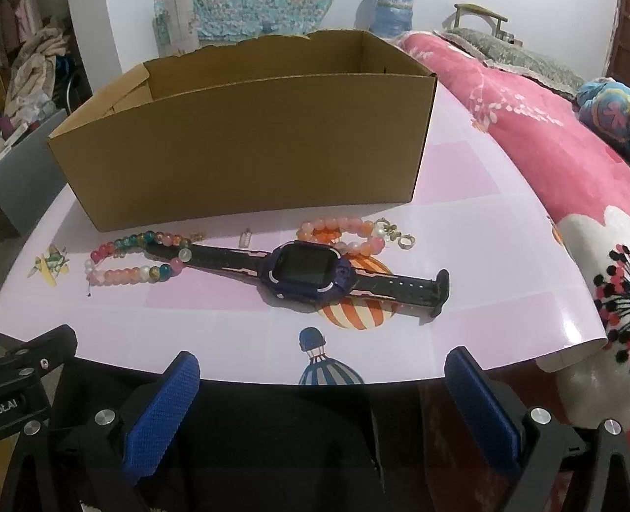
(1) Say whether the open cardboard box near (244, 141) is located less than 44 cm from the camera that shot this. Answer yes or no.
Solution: Yes
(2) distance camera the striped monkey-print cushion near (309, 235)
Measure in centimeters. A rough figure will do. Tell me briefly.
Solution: I can't tell, because I don't see any striped monkey-print cushion.
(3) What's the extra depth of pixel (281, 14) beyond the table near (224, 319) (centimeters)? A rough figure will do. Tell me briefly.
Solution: Pixel (281, 14) is farther by 132 cm.
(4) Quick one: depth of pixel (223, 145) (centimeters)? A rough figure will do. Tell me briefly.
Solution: That's 19 cm.
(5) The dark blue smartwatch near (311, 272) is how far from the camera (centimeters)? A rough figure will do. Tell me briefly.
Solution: Roughly 19 cm from the viewpoint.
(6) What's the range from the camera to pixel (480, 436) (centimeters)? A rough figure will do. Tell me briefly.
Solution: I'd say 7 cm.
